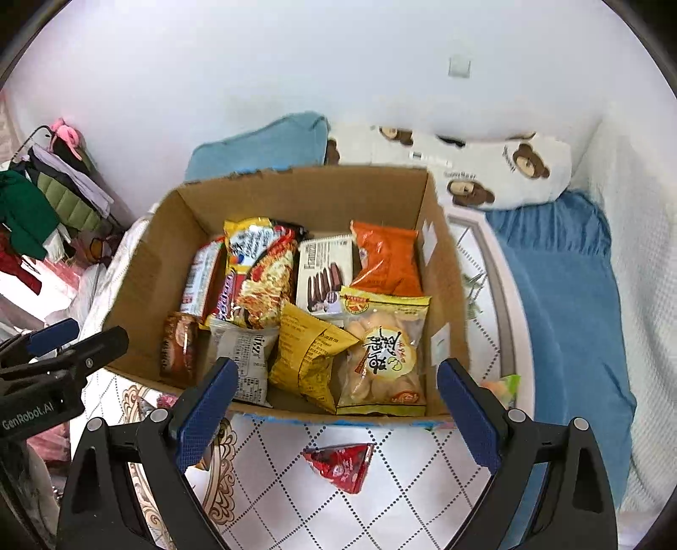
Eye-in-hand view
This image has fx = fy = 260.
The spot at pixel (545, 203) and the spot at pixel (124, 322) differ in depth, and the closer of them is the spot at pixel (124, 322).
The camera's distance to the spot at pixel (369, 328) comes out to twenty-two centimetres.
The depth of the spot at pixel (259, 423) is twenty centimetres.
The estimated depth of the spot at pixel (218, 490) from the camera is seventeen centimetres.
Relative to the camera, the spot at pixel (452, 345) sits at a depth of seventeen centimetres.
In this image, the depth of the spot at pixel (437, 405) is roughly eighteen centimetres.
